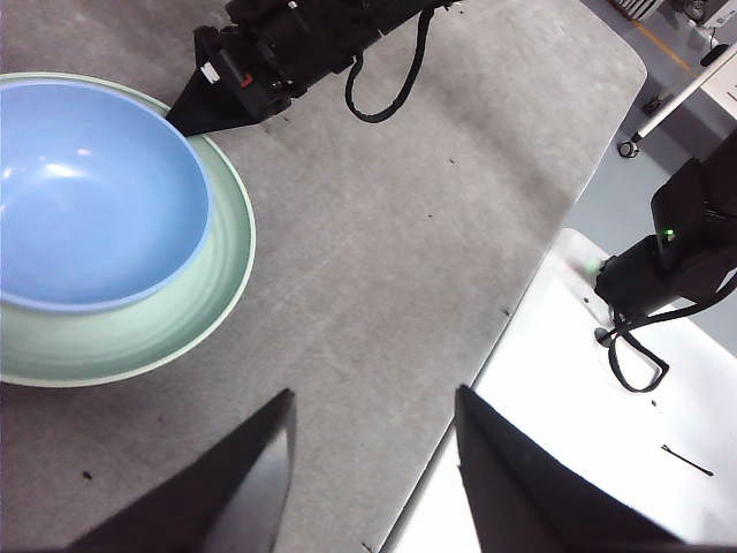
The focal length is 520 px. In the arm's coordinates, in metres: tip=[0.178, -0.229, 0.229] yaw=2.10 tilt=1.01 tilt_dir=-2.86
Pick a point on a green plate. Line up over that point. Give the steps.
Green plate: pixel (174, 328)
Where the gripper would land: (242, 539)
Gap right in the image ≈ -0.057 m
Gap up in the image ≈ 0.098 m
Image right, in the arm's axes = (cos(yaw), sin(yaw)) = (cos(2.10), sin(2.10)) = (-0.505, 0.863)
Image up, in the arm's axes = (-sin(yaw), cos(yaw)) = (-0.863, -0.505)
Move = gap right × image right + gap up × image up = -0.057 × (-0.505, 0.863) + 0.098 × (-0.863, -0.505) = (-0.056, -0.099) m
Goal = tip + move = (0.178, -0.229) + (-0.056, -0.099) = (0.122, -0.328) m
Distance to move = √((-0.056)² + (-0.099)²) = 0.114 m
Lined up before the move (within 0.02 m)? 0.114 ≥ 0.02, so no
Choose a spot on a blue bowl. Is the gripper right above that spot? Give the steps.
Blue bowl: pixel (86, 190)
Where the gripper would land: (242, 539)
Gap right in the image ≈ -0.121 m
Gap up in the image ≈ 0.172 m
Image right, in the arm's axes = (cos(yaw), sin(yaw)) = (cos(2.10), sin(2.10)) = (-0.505, 0.863)
Image up, in the arm's axes = (-sin(yaw), cos(yaw)) = (-0.863, -0.505)
Move = gap right × image right + gap up × image up = -0.121 × (-0.505, 0.863) + 0.172 × (-0.863, -0.505) = (-0.087, -0.191) m
Goal = tip + move = (0.178, -0.229) + (-0.087, -0.191) = (0.091, -0.420) m
Distance to move = √((-0.087)² + (-0.191)²) = 0.210 m
Lined up (within 0.02 m)? 0.210 ≥ 0.02, so no
